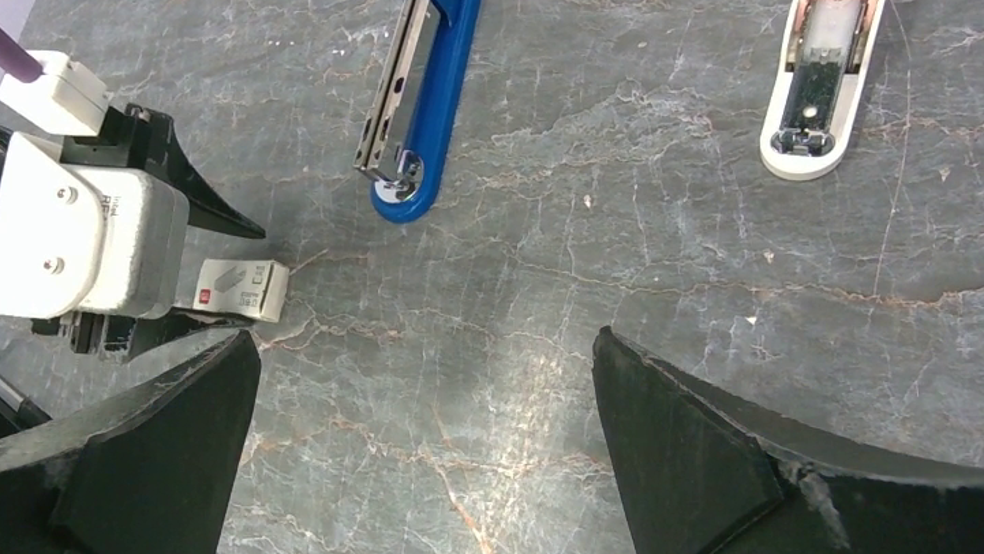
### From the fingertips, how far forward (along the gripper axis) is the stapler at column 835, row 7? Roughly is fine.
Counting only the direction the gripper points, the stapler at column 835, row 7 is ahead of the jaw tips by 12 centimetres.

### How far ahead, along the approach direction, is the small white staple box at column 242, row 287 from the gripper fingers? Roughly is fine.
To be level with the small white staple box at column 242, row 287, the gripper must still advance 12 centimetres.

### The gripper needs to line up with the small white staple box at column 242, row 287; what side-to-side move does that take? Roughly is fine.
The left/right displacement of the small white staple box at column 242, row 287 relative to the tool tip is 10 centimetres left.

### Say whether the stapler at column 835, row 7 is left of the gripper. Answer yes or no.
No.

